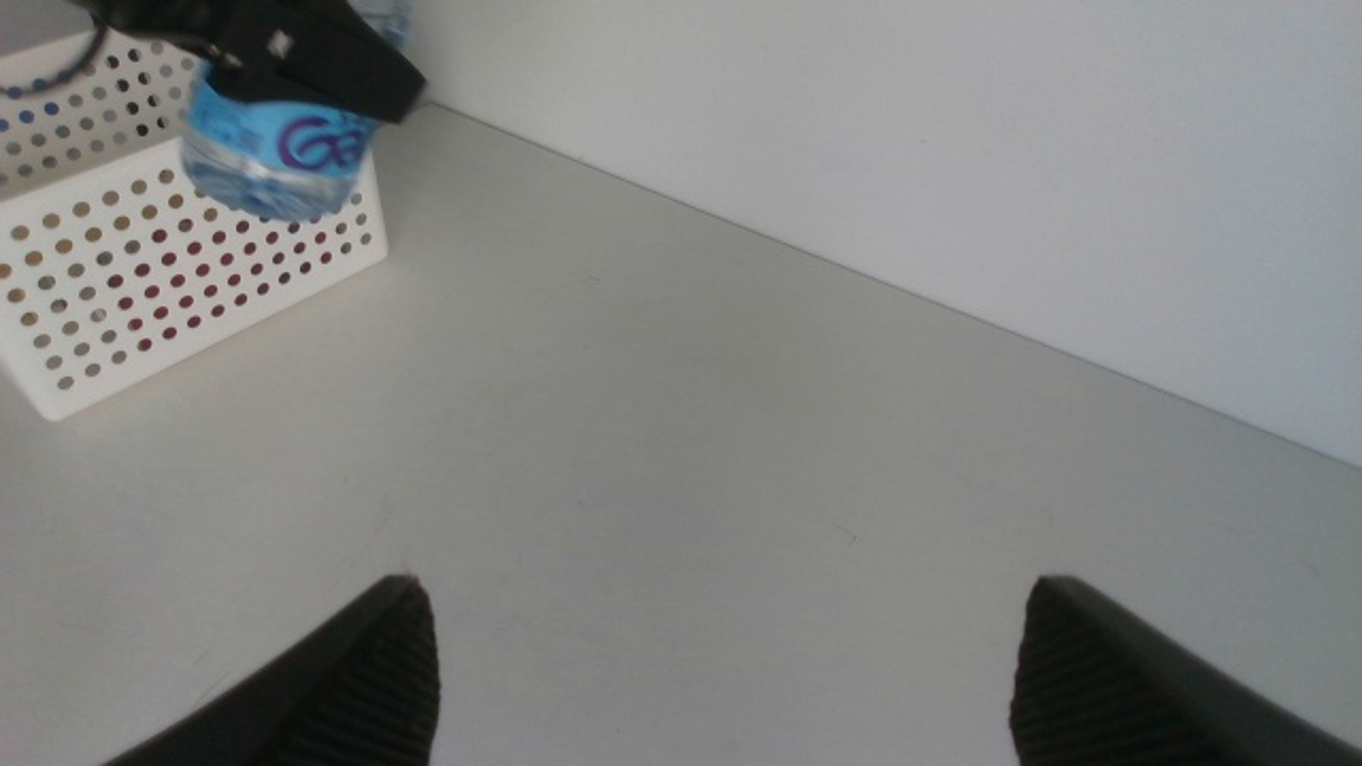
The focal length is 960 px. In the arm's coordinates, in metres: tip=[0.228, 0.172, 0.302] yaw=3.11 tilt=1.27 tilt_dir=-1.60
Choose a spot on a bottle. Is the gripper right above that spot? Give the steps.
Bottle: pixel (271, 156)
Going straight down, the gripper lands: below the image
Gap right in the image ≈ -0.154 m
Gap up in the image ≈ 0.247 m
Image right, in the arm's axes = (cos(yaw), sin(yaw)) = (cos(3.11), sin(3.11)) = (-1.000, 0.032)
Image up, in the arm's axes = (-sin(yaw), cos(yaw)) = (-0.032, -1.000)
Move = gap right * image right + gap up * image up = -0.154 * (-1.000, 0.032) + 0.247 * (-0.032, -1.000) = (0.146, -0.252) m
New position = tip + move = (0.228, 0.172) + (0.146, -0.252) = (0.374, -0.080) m
Distance to move = sqrt(0.146^2 + (-0.252)^2) = 0.291 m
Lined up (within 0.02 m)? 0.291 >= 0.02, so no
